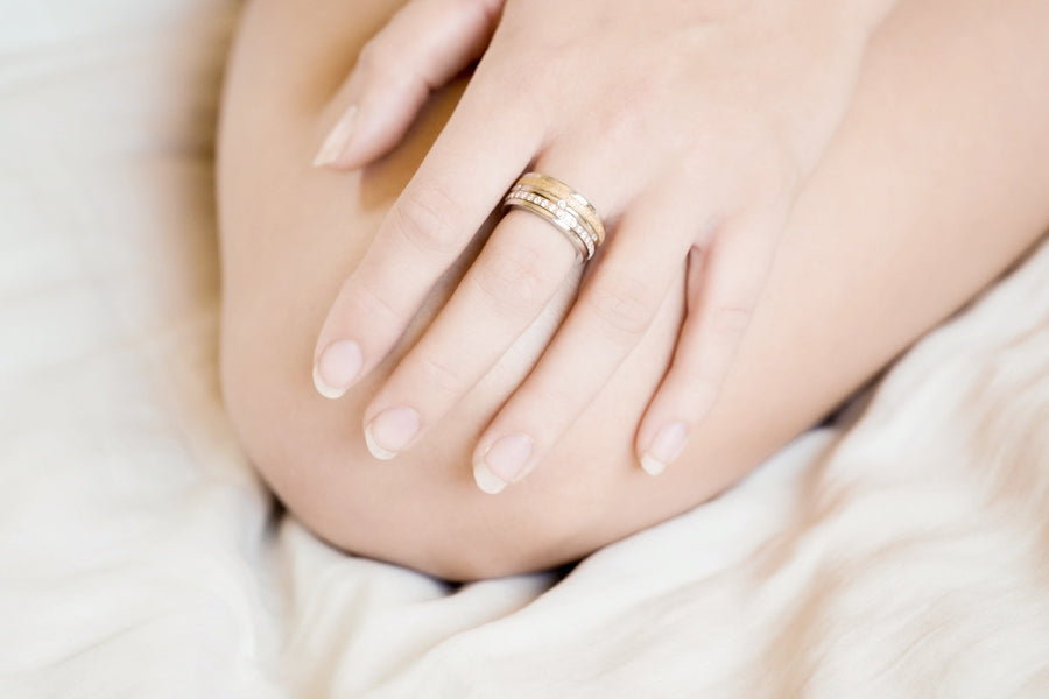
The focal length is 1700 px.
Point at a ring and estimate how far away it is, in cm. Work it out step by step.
Pixel: (560, 210)
Edges: (518, 181), (604, 241)
Span in pixels = √((604 − 518)² + (241 − 181)²) = 105 px
Physical span ≈ 2.0 cm
Distance from the camera = focal length × physical span / span in pixels = 1700 × 2.0 / 105 = 32.4 cm
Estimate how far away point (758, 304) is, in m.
0.344
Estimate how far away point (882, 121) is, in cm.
35.6
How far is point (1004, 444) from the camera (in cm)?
33.6
